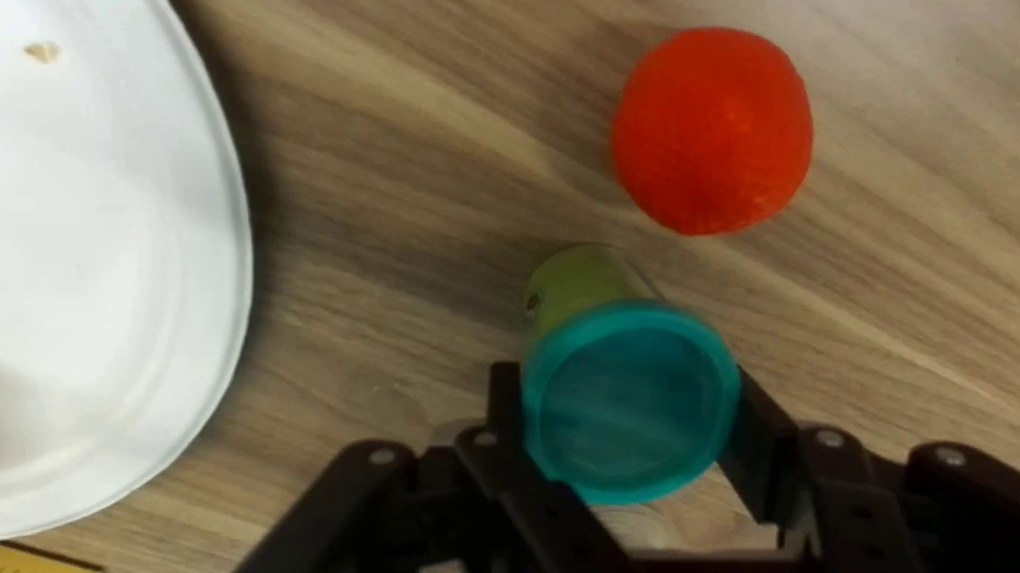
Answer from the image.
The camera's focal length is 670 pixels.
the red ball grip opening = 41mm
the red ball vs the white plate nearer = the red ball
3D distance between the white plate at column 70, row 252 and the red ball at column 711, row 131 = 164mm
